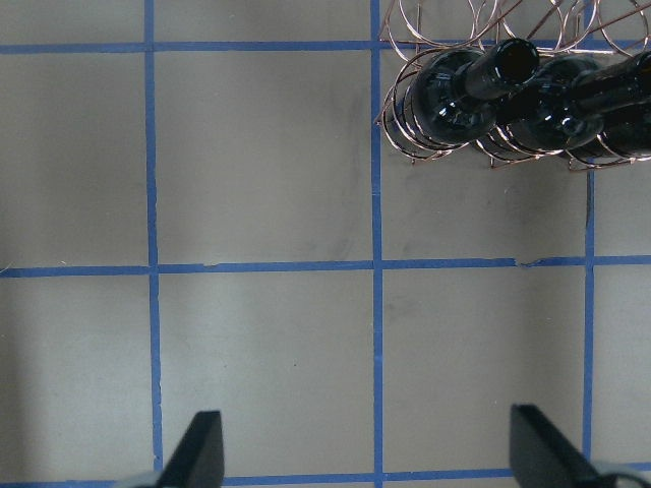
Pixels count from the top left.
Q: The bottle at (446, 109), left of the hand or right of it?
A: The bottle at (446, 109)? right.
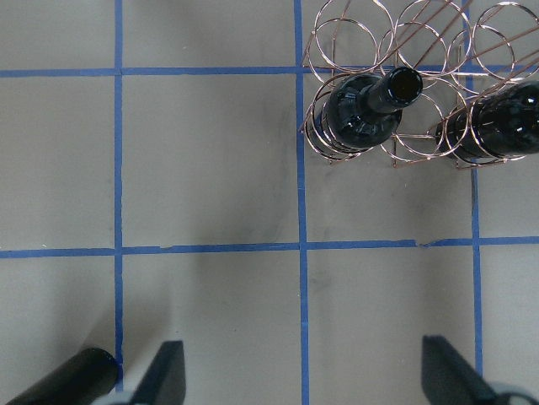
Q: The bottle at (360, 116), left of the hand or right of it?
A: The bottle at (360, 116)? right.
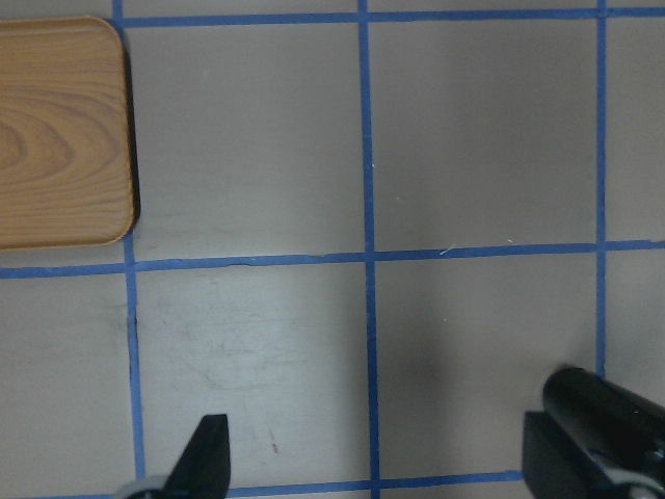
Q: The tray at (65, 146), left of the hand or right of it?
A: The tray at (65, 146)? left.
